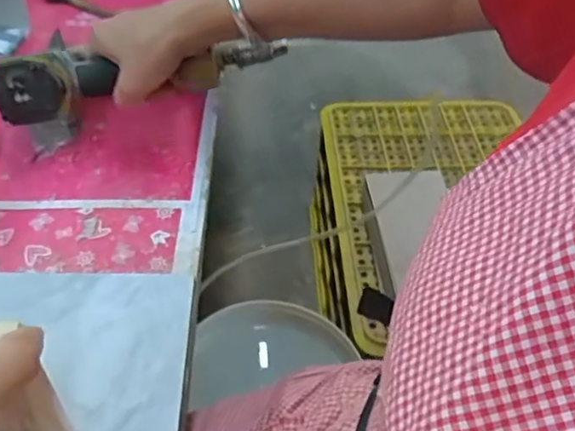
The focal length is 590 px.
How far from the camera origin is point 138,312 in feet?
1.415

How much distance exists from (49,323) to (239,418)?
165mm

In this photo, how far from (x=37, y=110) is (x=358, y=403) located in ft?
1.164

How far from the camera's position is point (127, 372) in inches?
15.73

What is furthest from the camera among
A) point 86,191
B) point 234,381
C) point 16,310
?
point 234,381

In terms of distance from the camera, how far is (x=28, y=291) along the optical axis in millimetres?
442

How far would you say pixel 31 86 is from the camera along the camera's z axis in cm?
48.6

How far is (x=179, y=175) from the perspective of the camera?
543 mm

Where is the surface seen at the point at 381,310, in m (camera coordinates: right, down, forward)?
(0.077, 0.078, 0.496)

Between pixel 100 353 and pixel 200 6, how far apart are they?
10.61 inches

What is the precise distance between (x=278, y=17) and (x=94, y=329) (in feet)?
0.868

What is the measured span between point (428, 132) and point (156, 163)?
76.7 cm

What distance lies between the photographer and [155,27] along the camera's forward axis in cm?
46.4

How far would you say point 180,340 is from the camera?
422mm

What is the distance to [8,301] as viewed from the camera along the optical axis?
0.433 metres

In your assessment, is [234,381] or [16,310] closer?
[16,310]

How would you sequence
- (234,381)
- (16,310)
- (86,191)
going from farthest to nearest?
(234,381), (86,191), (16,310)

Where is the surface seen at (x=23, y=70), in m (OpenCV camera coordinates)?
(-0.223, -0.122, 0.482)

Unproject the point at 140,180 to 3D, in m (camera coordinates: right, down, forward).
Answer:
(-0.135, -0.033, 0.536)

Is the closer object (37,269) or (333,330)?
(37,269)

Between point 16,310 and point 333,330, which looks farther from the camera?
point 333,330

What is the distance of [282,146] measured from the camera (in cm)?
173.6

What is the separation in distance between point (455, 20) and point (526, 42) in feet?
0.260
